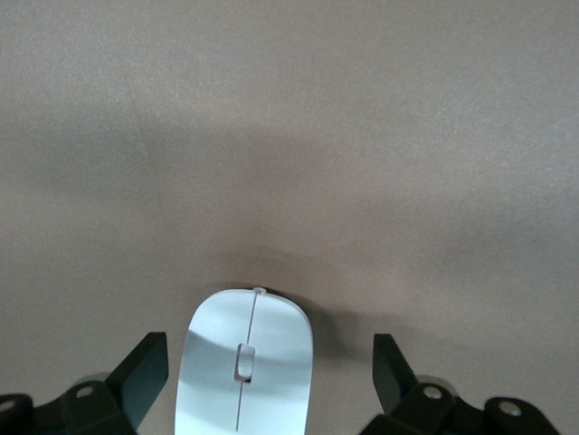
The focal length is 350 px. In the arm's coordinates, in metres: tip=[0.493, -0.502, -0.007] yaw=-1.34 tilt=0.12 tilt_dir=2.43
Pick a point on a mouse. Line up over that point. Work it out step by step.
Mouse: pixel (246, 366)
Where the gripper would land: (270, 354)
Offset right in the picture ≈ -0.005 m
Offset up in the picture ≈ 0.007 m, ignoring height (the point only appears below the landing spot because of the viewpoint)
Picture right, in the arm's axes = (cos(yaw), sin(yaw)) = (cos(-1.34), sin(-1.34)) = (0.229, -0.973)
Picture up, in the arm's axes = (-sin(yaw), cos(yaw)) = (0.973, 0.229)
Move = offset right * picture right + offset up * picture up = -0.005 * (0.229, -0.973) + 0.007 * (0.973, 0.229) = (0.006, 0.006) m
New position = tip + move = (0.493, -0.502) + (0.006, 0.006) = (0.499, -0.496) m
Distance to move = sqrt(0.006^2 + 0.006^2) = 0.008 m
Lined up before the move (within 0.02 m)? 0.008 < 0.02, so yes
